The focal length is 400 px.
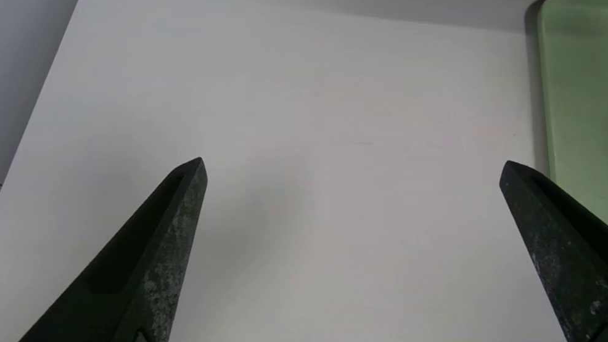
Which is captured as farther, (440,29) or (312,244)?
(440,29)

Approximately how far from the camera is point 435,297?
0.277 meters

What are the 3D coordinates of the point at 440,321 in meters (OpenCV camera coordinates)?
(0.096, 0.106, 0.271)

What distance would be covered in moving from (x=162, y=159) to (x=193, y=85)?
0.234ft

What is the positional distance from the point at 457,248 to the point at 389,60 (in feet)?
0.565

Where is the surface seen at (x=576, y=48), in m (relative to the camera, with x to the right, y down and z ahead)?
(0.246, -0.111, 0.347)

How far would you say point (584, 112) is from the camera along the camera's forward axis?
324mm

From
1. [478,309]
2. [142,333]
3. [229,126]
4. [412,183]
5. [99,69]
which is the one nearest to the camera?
[142,333]

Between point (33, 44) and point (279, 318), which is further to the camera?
point (33, 44)

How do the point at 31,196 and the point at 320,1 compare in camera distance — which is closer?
the point at 31,196

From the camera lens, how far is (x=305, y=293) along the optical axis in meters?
0.282

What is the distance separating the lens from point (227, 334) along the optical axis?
0.273 metres

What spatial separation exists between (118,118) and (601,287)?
1.132 ft

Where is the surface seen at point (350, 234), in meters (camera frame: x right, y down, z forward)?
(0.035, 0.048, 0.296)

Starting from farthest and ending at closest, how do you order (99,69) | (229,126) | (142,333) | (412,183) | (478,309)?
(99,69)
(229,126)
(412,183)
(478,309)
(142,333)

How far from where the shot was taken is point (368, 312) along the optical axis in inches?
10.83

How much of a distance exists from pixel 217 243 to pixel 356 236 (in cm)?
10.3

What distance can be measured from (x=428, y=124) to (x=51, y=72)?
32.8 cm

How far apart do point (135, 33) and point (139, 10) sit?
0.088 feet

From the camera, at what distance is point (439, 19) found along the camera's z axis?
366 millimetres

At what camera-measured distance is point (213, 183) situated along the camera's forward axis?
0.314 m

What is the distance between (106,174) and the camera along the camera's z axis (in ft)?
1.051

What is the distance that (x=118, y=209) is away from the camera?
1.015 ft
